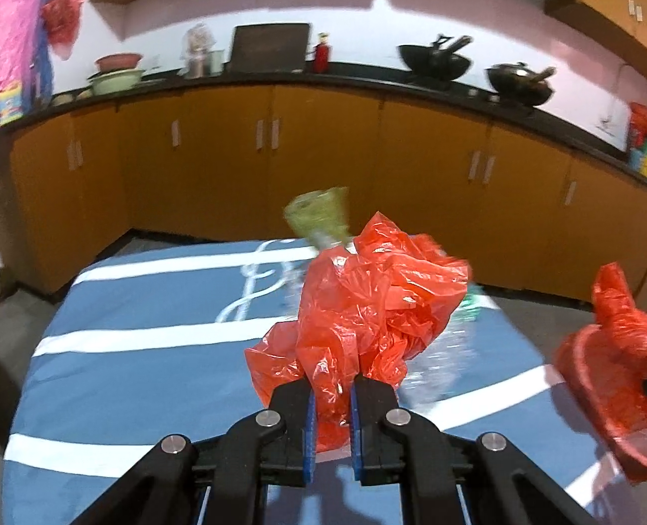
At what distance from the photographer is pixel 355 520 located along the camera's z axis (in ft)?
0.49

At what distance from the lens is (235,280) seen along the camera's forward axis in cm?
36.7

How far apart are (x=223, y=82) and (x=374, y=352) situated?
3.838 ft

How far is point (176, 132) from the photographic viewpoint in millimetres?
1083

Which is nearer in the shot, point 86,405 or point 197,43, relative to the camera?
point 86,405

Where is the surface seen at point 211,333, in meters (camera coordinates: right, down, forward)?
(-0.113, 0.070, 0.289)

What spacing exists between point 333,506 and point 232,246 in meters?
0.36

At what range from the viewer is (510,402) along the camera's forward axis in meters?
0.23

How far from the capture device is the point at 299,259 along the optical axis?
41.7 centimetres

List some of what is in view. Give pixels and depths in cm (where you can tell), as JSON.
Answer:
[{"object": "crumpled red plastic bag", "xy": [370, 316], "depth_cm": 10.8}, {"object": "bin", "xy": [606, 391]}, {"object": "blue striped table", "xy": [145, 361], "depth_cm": 24.5}]

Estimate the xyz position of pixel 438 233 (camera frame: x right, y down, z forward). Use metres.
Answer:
(0.442, -0.114, 1.128)

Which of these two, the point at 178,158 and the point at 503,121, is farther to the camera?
the point at 178,158

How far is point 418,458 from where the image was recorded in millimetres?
57

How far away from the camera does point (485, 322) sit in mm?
325

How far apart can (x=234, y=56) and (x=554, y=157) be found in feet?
5.09

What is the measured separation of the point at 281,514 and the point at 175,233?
138.6cm

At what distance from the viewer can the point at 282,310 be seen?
0.33m

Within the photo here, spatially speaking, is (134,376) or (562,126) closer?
(134,376)
